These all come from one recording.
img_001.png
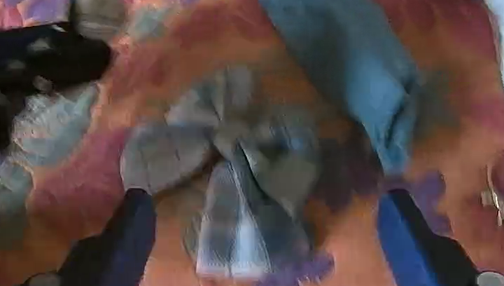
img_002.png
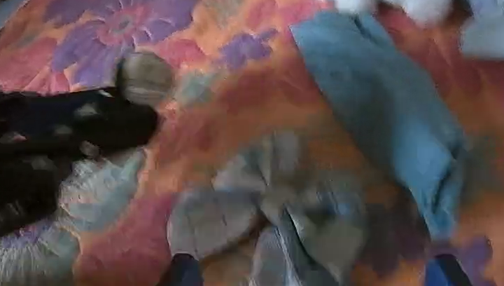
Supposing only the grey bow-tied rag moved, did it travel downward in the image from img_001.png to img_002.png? Yes.
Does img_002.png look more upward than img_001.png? Yes.
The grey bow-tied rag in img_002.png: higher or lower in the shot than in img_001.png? Lower.
